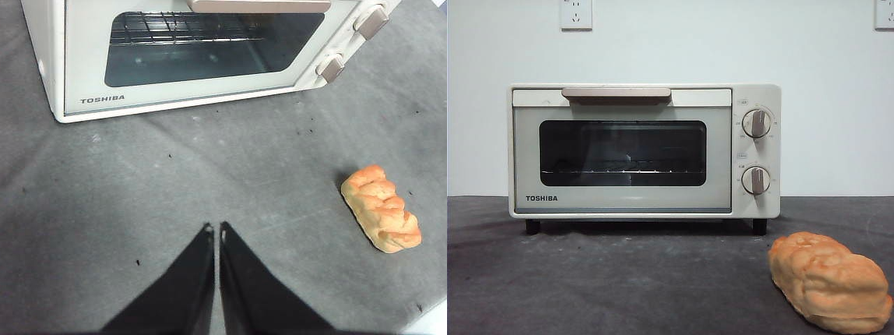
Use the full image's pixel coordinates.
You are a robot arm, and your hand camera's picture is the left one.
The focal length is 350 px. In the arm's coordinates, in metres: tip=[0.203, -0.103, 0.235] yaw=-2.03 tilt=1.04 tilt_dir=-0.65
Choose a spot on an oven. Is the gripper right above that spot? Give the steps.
Oven: pixel (88, 61)
Going straight down, the gripper lands at: (139, 331)
Offset right in the picture ≈ -0.079 m
Offset up in the picture ≈ 0.169 m
Picture right, in the arm's axes = (cos(yaw), sin(yaw)) = (cos(-2.03), sin(-2.03)) = (-0.443, -0.896)
Picture up, in the arm's axes = (-sin(yaw), cos(yaw)) = (0.896, -0.443)
Move = offset right × picture right + offset up × picture up = -0.079 × (-0.443, -0.896) + 0.169 × (0.896, -0.443) = (0.186, -0.004) m
Goal = tip + move = (0.203, -0.103) + (0.186, -0.004) = (0.389, -0.107) m
Length of the move = √(0.186² + (-0.004)²) = 0.186 m
Lined up (within 0.02 m)? 0.186 ≥ 0.02, so no
